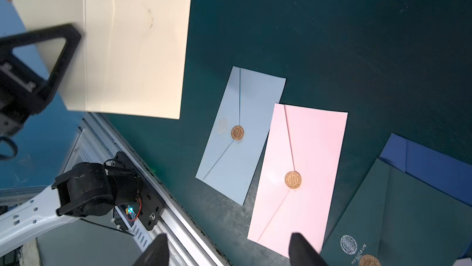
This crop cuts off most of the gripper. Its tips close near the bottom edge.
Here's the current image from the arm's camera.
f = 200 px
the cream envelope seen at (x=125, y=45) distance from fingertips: 0.203 meters
